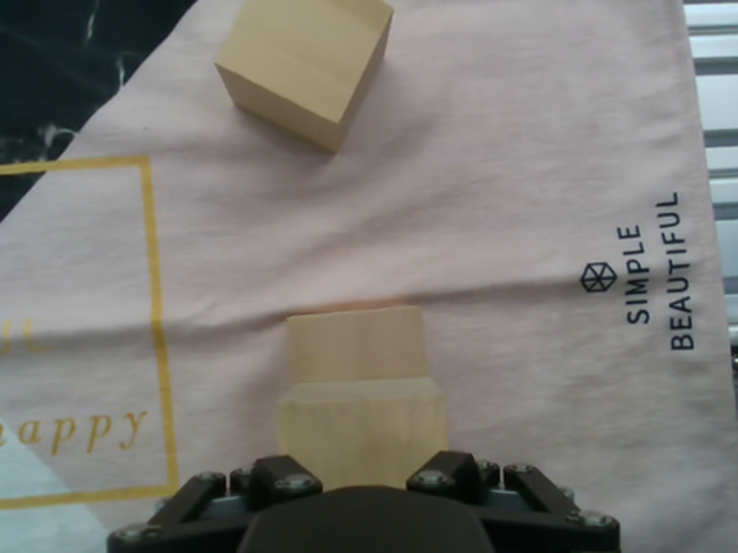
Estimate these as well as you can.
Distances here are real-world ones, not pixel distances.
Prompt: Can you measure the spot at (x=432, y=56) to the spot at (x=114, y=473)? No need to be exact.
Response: 11 in.

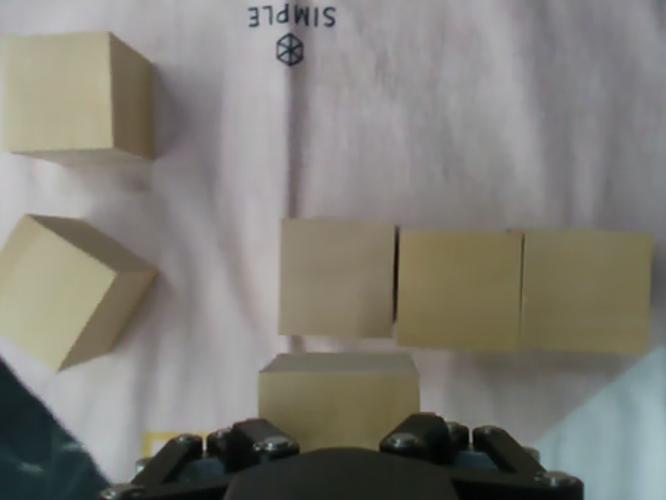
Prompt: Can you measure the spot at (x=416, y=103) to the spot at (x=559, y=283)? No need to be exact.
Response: 5 in.

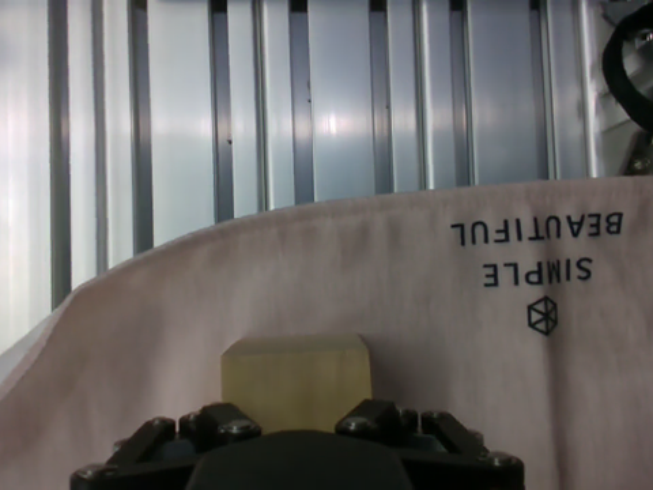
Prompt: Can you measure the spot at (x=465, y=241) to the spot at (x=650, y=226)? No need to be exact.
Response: 4 in.

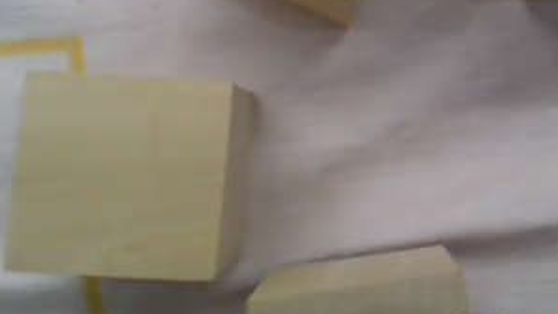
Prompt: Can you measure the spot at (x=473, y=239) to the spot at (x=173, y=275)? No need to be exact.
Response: 4 in.

